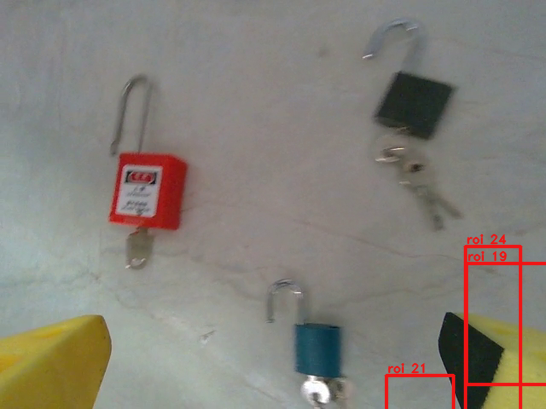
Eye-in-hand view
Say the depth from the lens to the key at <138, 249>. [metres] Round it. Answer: 0.22 m.
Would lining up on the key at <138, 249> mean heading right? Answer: nope
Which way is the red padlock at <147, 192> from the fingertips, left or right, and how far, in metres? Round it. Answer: From here, 0.08 m left.
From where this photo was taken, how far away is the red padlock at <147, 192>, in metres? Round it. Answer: It's 0.20 m away.
